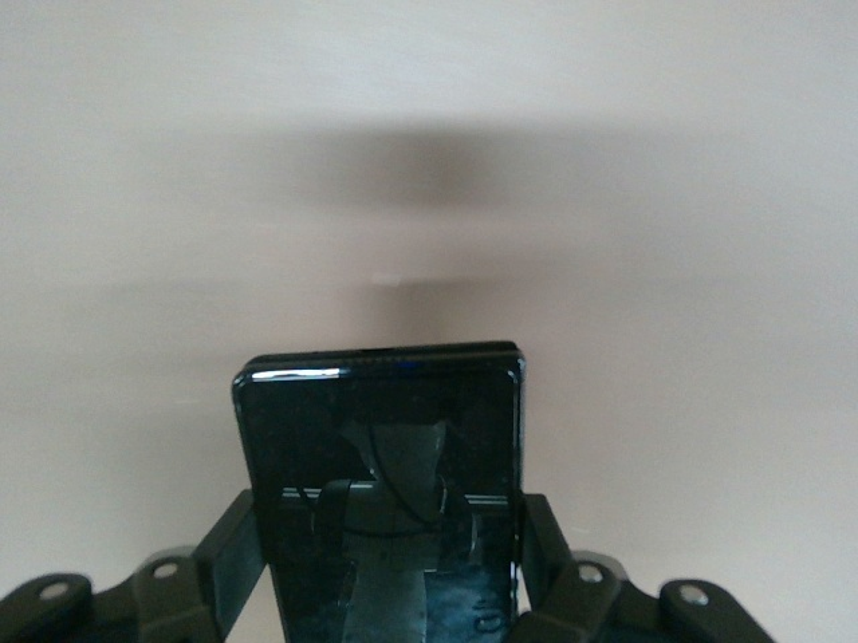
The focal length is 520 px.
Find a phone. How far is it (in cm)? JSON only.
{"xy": [382, 452], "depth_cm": 13.6}
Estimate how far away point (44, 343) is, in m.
0.237
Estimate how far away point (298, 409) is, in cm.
13.2
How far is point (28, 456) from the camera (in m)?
0.260
